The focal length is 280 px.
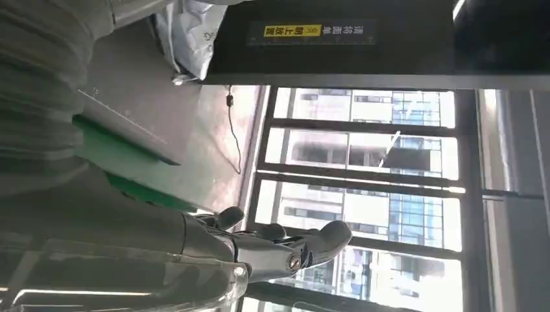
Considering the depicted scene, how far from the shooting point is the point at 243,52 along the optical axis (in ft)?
1.501

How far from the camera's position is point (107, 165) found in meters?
0.360

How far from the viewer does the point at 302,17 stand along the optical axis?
0.447m

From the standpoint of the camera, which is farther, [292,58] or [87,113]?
[292,58]

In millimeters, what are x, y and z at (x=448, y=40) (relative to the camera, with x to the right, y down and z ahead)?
(240, -163, 386)

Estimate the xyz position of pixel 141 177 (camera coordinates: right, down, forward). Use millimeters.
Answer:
(-202, 29, 421)

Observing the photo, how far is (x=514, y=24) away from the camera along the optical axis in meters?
0.370

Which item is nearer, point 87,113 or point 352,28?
point 87,113

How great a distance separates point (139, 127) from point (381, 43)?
357 millimetres

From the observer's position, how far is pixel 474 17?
1.259 ft

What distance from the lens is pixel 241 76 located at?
0.454m

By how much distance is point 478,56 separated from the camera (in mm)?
372

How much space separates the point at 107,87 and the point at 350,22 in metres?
0.348

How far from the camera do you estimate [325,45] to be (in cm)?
42.7

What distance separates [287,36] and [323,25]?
0.058 m

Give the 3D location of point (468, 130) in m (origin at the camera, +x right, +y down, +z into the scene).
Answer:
(1.671, -0.238, 2.404)

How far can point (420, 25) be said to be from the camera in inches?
15.74

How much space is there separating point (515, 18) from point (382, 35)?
167mm

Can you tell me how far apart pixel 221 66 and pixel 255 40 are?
0.069 metres

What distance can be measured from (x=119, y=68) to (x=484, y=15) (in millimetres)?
481
